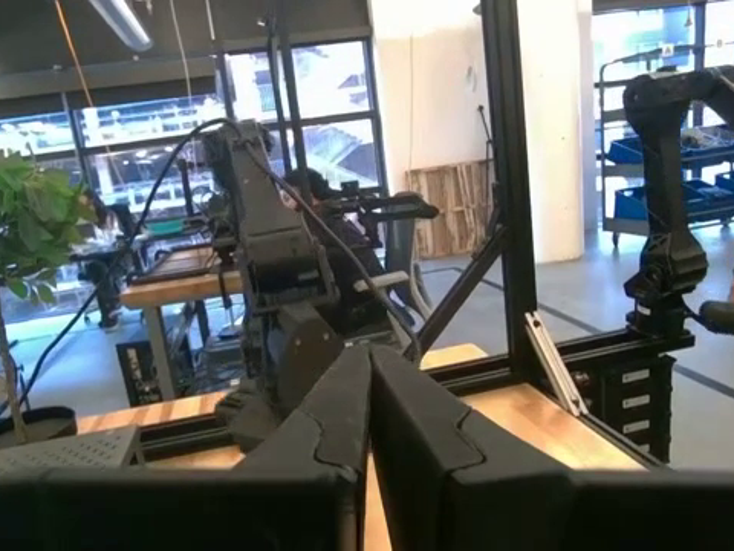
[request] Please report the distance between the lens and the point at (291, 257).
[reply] From where the picture was taken, the point at (291, 257) is about 455mm away.
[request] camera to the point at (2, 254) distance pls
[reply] The camera sees the point at (2, 254) at a depth of 462mm.
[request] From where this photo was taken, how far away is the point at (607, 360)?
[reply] The point at (607, 360) lies at roughly 765mm from the camera.
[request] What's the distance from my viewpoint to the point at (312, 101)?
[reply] Along the camera's viewing axis, the point at (312, 101) is 4450mm out.
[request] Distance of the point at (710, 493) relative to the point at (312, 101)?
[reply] Going straight from the point at (312, 101) to the point at (710, 493) covers 4717mm.
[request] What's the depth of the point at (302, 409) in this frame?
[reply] The photo places the point at (302, 409) at a depth of 73mm.
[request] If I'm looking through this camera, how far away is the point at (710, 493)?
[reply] The depth of the point at (710, 493) is 36mm.
